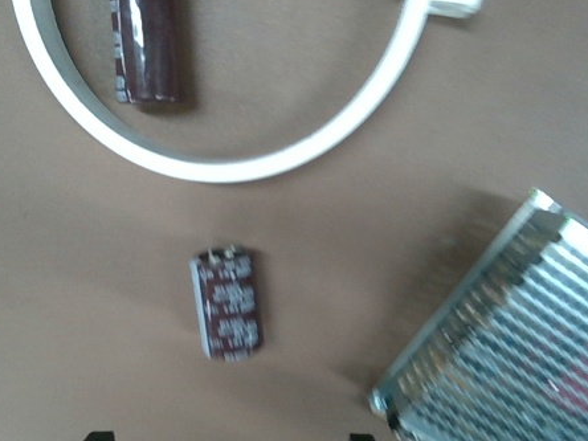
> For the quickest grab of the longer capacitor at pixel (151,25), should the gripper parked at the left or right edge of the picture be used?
Left.
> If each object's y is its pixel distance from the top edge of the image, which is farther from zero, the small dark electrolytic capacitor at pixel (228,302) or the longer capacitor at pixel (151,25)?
The small dark electrolytic capacitor.
